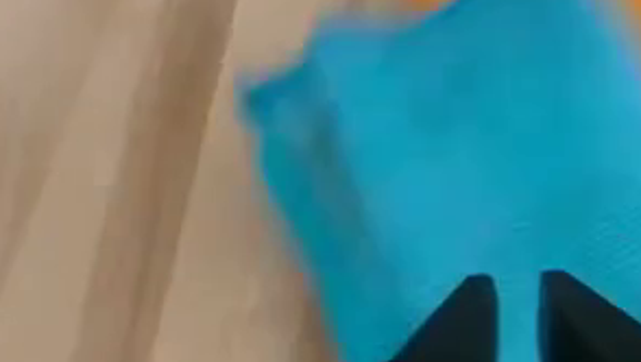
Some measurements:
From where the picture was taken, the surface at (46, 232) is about 0.218 metres away.
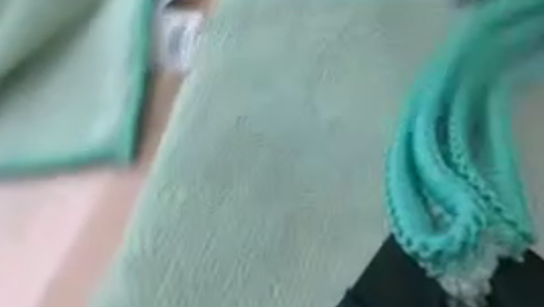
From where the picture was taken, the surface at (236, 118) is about 0.230 metres away.
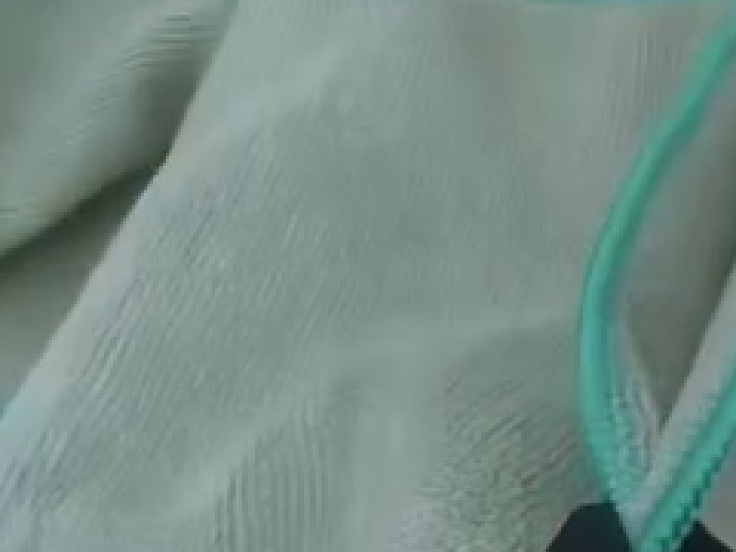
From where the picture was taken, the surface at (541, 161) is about 0.201 metres away.
